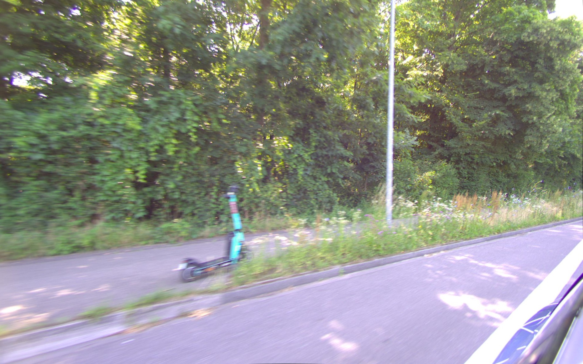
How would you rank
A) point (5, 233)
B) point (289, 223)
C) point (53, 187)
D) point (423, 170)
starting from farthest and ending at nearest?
point (423, 170) → point (289, 223) → point (53, 187) → point (5, 233)

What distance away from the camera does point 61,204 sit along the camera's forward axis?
6360mm

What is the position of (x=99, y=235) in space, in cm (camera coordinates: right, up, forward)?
(-373, -109, 597)

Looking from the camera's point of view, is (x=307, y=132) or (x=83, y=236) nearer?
(x=83, y=236)

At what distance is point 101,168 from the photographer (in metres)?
6.57

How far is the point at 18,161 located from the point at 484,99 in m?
19.5

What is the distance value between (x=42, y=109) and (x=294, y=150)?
642 centimetres

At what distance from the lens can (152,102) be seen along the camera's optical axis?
669 centimetres

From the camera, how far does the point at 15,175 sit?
6.03 metres

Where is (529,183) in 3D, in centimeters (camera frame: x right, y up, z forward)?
(1756, -36, 2190)

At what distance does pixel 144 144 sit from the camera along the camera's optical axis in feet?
22.2

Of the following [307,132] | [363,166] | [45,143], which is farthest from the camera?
[363,166]

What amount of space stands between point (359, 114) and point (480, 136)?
784 cm

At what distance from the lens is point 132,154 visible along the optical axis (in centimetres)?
668

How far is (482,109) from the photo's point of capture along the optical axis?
16.1 m

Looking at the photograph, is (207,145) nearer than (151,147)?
No

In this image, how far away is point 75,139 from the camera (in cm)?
633

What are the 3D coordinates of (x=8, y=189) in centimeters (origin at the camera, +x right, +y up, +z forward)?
(-550, -21, 594)

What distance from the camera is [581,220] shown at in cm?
1151

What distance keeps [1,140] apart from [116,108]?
6.64 ft

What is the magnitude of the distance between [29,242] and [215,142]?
438cm

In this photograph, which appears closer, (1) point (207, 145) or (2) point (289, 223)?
(1) point (207, 145)

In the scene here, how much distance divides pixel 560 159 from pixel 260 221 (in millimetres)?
27477
